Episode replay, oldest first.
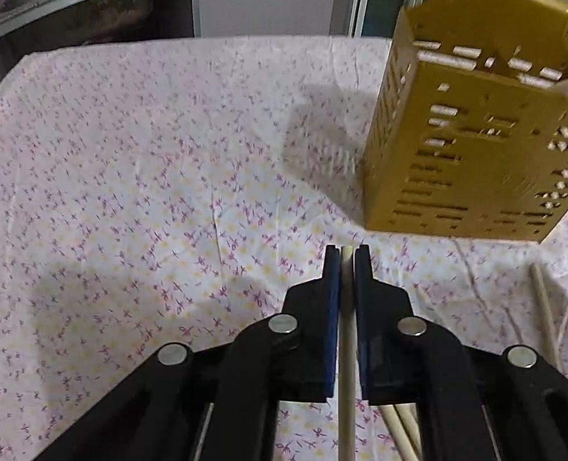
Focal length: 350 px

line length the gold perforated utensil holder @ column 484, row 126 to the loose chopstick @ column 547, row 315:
0.146 meters
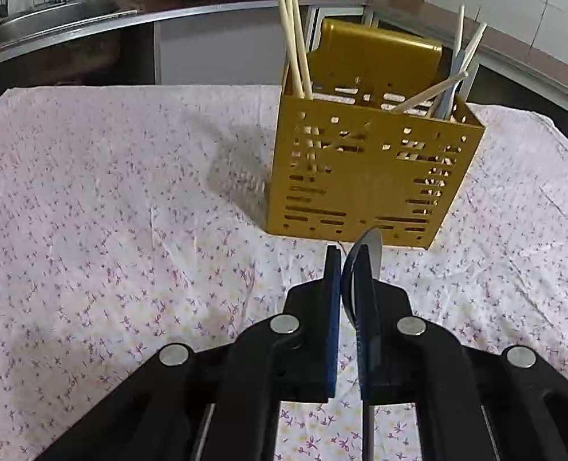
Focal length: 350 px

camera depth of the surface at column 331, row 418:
0.203 meters
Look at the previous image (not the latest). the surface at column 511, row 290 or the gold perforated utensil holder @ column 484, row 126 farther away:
the surface at column 511, row 290
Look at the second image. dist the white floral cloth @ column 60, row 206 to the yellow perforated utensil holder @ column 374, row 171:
0.287 meters
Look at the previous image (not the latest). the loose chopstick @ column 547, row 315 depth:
0.191 meters
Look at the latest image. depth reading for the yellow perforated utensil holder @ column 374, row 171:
0.253 meters
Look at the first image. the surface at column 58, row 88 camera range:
0.319 meters
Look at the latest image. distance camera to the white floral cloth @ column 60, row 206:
0.291 meters
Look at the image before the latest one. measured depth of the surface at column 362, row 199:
0.249 meters
